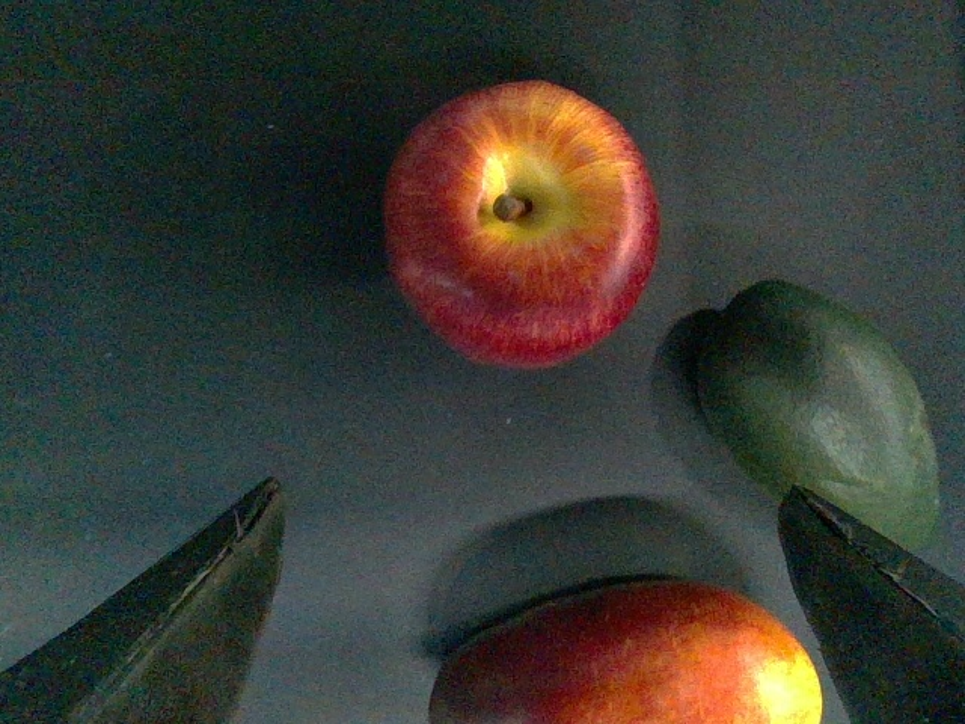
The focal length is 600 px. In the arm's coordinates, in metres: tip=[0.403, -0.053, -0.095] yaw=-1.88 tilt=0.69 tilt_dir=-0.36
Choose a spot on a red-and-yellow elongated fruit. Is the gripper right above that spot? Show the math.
Red-and-yellow elongated fruit: at (634, 656)
Going straight down, the gripper lands at: (489, 485)
Error right in the picture ~ 0.041 m
Error up in the picture ~ -0.048 m
Picture right, in the arm's axes = (cos(yaw), sin(yaw)) = (cos(-1.88), sin(-1.88)) = (-0.304, -0.953)
Picture up, in the arm's axes = (-sin(yaw), cos(yaw)) = (0.953, -0.304)
Move = error right * picture right + error up * picture up = 0.041 * (-0.304, -0.953) + (-0.048) * (0.953, -0.304) = (-0.058, -0.024) m
New position = tip + move = (0.403, -0.053) + (-0.058, -0.024) = (0.345, -0.077) m
Distance to move = sqrt((-0.058)**2 + (-0.024)**2) = 0.063 m
Lined up (within 0.02 m)? 0.063 >= 0.02, so no
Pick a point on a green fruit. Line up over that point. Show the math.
Green fruit: at (822, 401)
Going straight down, the gripper lands at: (489, 485)
Error right in the picture ~ 0.095 m
Error up in the picture ~ 0.026 m
Picture right, in the arm's axes = (cos(yaw), sin(yaw)) = (cos(-1.88), sin(-1.88)) = (-0.304, -0.953)
Picture up, in the arm's axes = (-sin(yaw), cos(yaw)) = (0.953, -0.304)
Move = error right * picture right + error up * picture up = 0.095 * (-0.304, -0.953) + 0.026 * (0.953, -0.304) = (-0.004, -0.098) m
New position = tip + move = (0.403, -0.053) + (-0.004, -0.098) = (0.399, -0.151) m
Distance to move = sqrt((-0.004)**2 + (-0.098)**2) = 0.098 m
Lined up before moving (within 0.02 m)? 0.098 >= 0.02, so no
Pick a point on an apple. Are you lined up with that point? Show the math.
Apple: at (520, 222)
Going straight down, the gripper lands at: (489, 485)
Error right in the picture ~ 0.003 m
Error up in the picture ~ 0.069 m
Picture right, in the arm's axes = (cos(yaw), sin(yaw)) = (cos(-1.88), sin(-1.88)) = (-0.304, -0.953)
Picture up, in the arm's axes = (-sin(yaw), cos(yaw)) = (0.953, -0.304)
Move = error right * picture right + error up * picture up = 0.003 * (-0.304, -0.953) + 0.069 * (0.953, -0.304) = (0.065, -0.024) m
New position = tip + move = (0.403, -0.053) + (0.065, -0.024) = (0.468, -0.077) m
Distance to move = sqrt(0.065**2 + (-0.024)**2) = 0.069 m
Lined up (within 0.02 m)? 0.069 >= 0.02, so no
